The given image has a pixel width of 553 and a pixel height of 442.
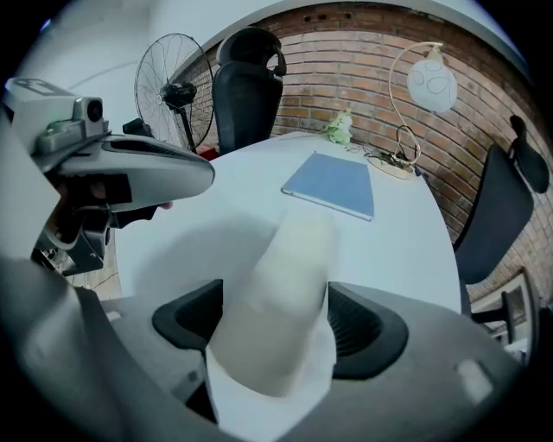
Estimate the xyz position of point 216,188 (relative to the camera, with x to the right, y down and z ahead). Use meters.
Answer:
(-0.113, -0.060, 0.240)

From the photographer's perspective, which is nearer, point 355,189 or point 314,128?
point 355,189

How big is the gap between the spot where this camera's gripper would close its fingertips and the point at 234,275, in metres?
0.04

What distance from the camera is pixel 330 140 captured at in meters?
0.49

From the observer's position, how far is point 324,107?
51.0 cm

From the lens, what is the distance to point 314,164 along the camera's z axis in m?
0.29

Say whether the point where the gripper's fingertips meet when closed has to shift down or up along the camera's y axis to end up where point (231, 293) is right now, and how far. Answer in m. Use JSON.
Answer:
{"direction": "down", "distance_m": 0.020}

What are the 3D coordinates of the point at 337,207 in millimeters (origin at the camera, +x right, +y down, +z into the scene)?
(95, -18, 189)

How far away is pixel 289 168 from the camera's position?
28.8cm

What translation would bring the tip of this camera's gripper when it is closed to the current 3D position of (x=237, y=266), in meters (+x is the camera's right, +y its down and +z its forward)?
(-0.033, -0.003, 0.028)

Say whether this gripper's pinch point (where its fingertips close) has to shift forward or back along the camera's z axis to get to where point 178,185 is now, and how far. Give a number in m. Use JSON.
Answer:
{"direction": "back", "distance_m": 0.029}

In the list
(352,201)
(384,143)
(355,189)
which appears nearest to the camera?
(352,201)

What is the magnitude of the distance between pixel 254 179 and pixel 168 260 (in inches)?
7.88

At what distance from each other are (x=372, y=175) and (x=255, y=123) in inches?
17.81

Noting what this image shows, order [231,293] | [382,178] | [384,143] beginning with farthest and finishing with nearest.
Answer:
[384,143] > [382,178] > [231,293]

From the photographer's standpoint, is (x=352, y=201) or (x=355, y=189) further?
(x=355, y=189)

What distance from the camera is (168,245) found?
0.493 ft

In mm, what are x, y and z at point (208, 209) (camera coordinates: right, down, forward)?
(-107, -16, 199)

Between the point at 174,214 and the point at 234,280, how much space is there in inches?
6.40

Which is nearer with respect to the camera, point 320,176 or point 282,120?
point 320,176

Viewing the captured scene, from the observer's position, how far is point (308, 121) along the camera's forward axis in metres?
0.60

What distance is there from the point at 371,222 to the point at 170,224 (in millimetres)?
312

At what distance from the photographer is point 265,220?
179mm

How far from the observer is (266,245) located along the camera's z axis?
0.15m

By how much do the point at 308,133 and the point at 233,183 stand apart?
1.809ft

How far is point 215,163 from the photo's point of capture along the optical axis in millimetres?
333

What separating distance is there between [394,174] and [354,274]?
35.4cm
